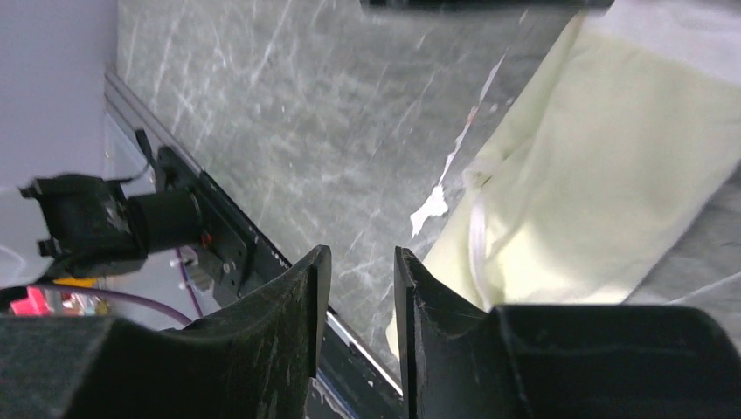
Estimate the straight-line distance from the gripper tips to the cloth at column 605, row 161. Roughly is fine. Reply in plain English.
From the end effector fingertips to the cloth at column 605, row 161 it is 11 cm.
